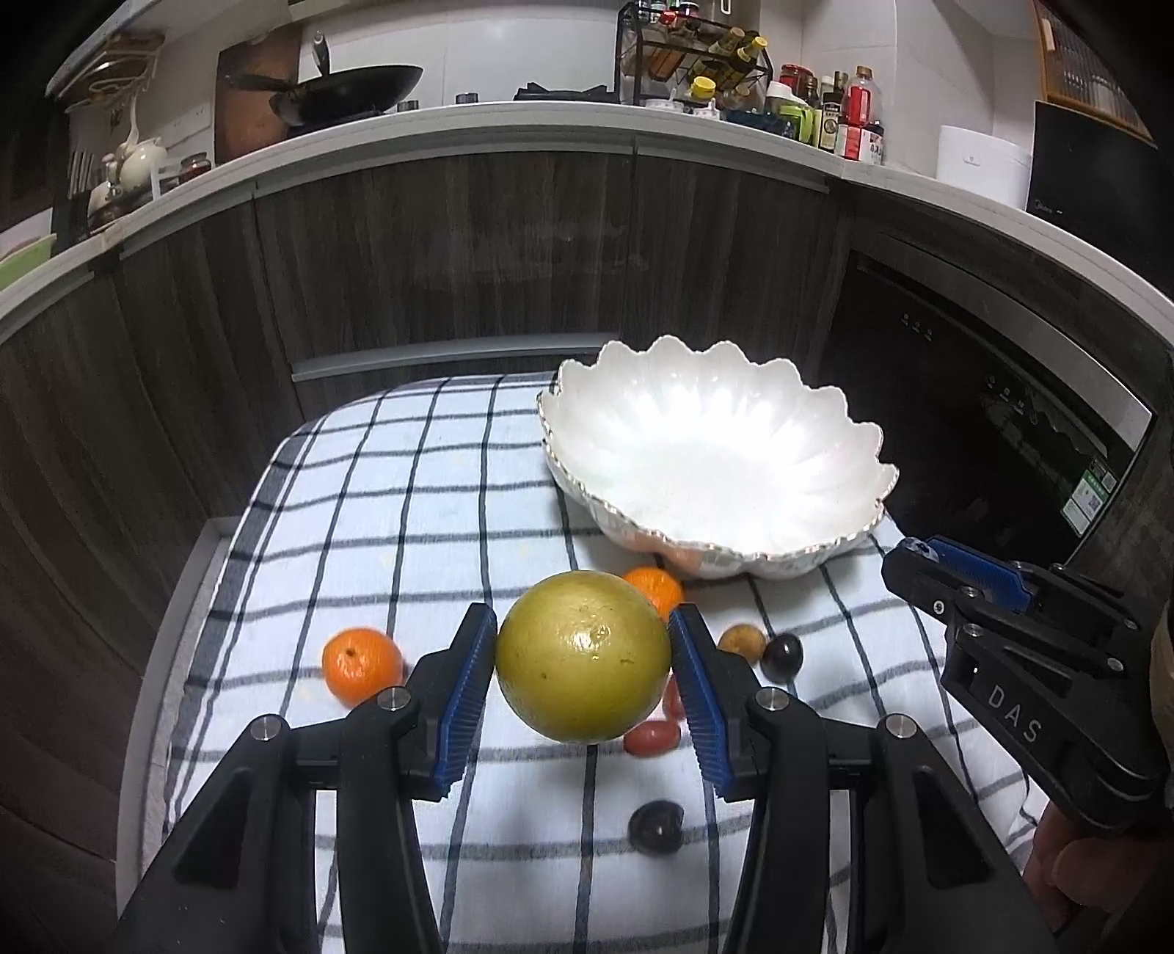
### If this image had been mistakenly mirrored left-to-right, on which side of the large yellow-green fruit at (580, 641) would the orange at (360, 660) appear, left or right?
Right.

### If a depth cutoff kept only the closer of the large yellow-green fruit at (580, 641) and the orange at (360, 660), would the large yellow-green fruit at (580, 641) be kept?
Yes.

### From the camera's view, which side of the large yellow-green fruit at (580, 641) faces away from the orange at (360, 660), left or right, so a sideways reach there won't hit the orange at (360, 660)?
Right.

